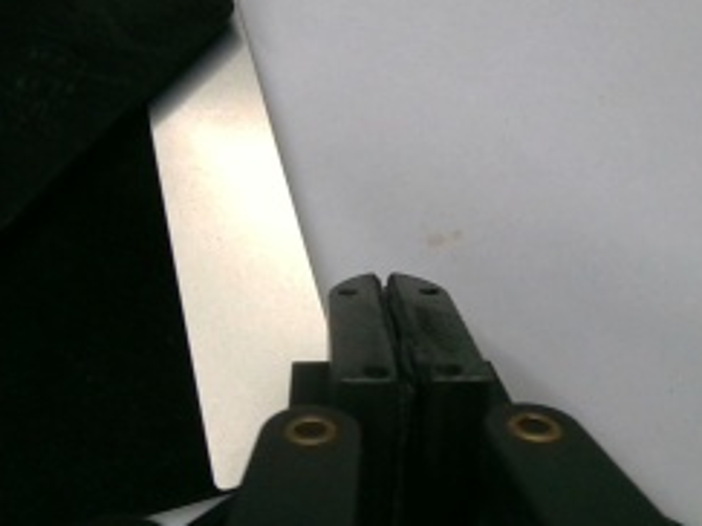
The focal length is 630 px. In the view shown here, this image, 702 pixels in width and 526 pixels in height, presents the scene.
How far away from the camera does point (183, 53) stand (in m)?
0.163

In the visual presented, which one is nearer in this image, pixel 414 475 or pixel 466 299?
pixel 414 475

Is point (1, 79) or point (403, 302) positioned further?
point (1, 79)

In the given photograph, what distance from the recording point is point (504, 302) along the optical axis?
0.466ft

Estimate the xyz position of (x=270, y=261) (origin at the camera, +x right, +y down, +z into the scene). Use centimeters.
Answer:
(-1.9, 0.0, 14.5)

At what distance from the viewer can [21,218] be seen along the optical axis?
14.5 cm

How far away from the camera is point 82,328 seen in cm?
13.6

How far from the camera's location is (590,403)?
0.435 feet

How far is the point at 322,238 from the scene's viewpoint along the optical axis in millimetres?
149

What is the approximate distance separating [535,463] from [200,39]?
0.142 meters

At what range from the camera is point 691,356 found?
0.137 m

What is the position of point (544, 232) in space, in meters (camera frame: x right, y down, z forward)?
(0.046, -0.007, 0.150)

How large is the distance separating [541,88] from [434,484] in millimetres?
128

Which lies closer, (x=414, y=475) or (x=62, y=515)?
(x=414, y=475)

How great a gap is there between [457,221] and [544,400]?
46mm

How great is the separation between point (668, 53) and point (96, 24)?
154 mm

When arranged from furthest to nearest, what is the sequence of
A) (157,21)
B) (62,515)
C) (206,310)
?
1. (157,21)
2. (206,310)
3. (62,515)

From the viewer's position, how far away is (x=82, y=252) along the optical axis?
5.67 inches

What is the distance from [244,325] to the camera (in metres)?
0.138

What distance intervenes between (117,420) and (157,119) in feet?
0.256

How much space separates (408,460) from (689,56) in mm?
154

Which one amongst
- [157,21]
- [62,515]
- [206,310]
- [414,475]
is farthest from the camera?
[157,21]

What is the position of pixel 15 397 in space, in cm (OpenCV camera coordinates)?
(-7.1, 2.8, 12.9)
